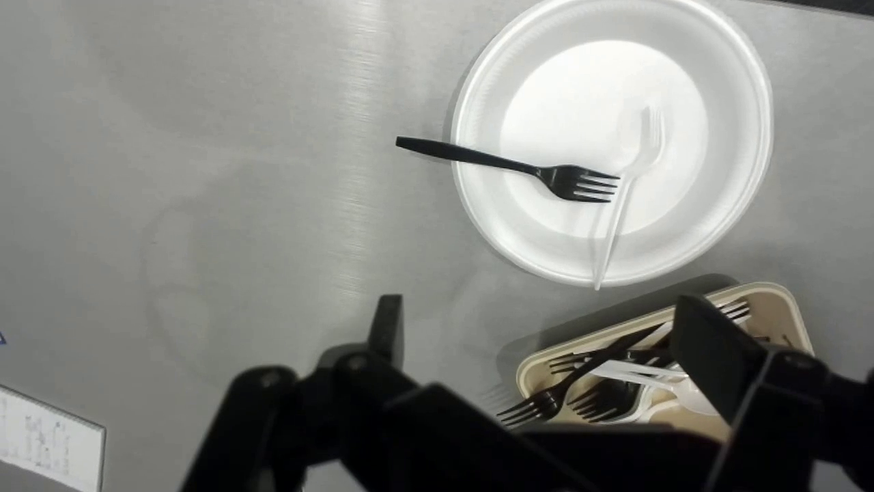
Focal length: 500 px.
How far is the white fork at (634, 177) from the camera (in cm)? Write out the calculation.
Physical size ≈ 14.7 cm
Opposite edges: (594, 289), (659, 110)
Size in the image = √((659 − 594)² + (289 − 110)²) = 190 px
Depth = focal length × physical size ÷ size in the image = 500 × 14.7 ÷ 190 = 38.7 cm
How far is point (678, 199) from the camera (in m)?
0.40
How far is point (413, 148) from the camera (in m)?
0.39
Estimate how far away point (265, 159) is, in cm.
44.6
